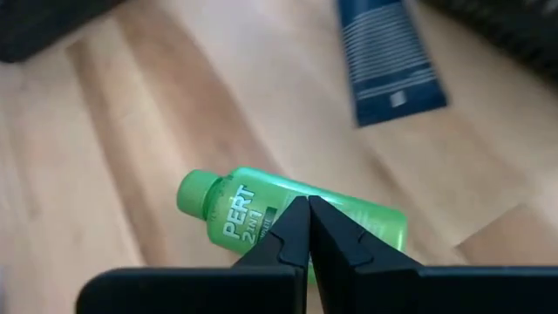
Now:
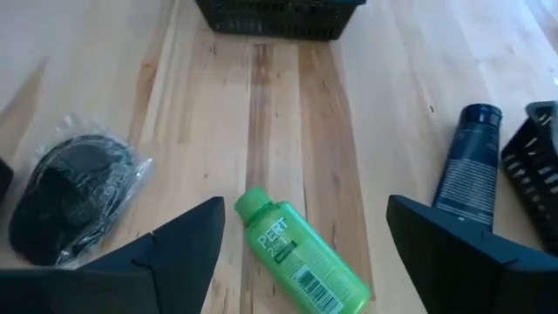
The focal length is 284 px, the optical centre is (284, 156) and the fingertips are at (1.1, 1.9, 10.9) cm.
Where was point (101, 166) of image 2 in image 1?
out of view
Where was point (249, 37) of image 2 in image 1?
[57, 44]
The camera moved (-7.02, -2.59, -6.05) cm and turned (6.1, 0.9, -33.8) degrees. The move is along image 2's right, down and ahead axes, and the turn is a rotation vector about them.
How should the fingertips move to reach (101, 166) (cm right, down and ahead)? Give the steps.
Match in image 1: out of view, so can't triangulate
Depth by eye: about 20.3 cm
Right of the camera = (x - centre x) * depth / focal length = (101 - 284) * 20.3 / 284 = -13.1 cm
Down from the camera = (y - centre y) * depth / focal length = (166 - 156) * 20.3 / 284 = 0.7 cm
From the fingertips = (right, down, depth) - fingertips = (-13.1, 0.7, 20.3) - (1.1, 1.9, 10.9) = (-14.2, -1.2, 9.4) cm
Between the fingers? no
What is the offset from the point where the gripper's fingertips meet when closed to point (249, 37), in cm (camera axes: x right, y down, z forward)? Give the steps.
Match in image 1: (57, 44)
Lens distortion: small
With the camera's turn undone = (57, 44) rotated by (-6.1, -0.9, 33.8) degrees = (151, -27)
Disparity in x = 151 - 249 = -98 px
Pixels from centre = 151 - 284 = -133 px
Depth = (focal length * move right - pixels from centre * move ahead) / disparity = (284 * (-7.02) - (-133) * (-6.05)) / (-98) = (-1993.68 - 804.65) / (-98) = -2798.33 / (-98) = 28.6 cm
Right of the camera = (x - centre x) * depth / focal length = (249 - 284) * 28.6 / 284 = -3.5 cm
Down from the camera = (y - centre y) * depth / focal length = (37 - 156) * 28.6 / 284 = -12.0 cm
From the fingertips = (right, down, depth) - fingertips = (-3.5, -12.0, 28.6) - (1.1, 1.9, 10.9) = (-4.6, -13.9, 17.7) cm
Between the fingers? no
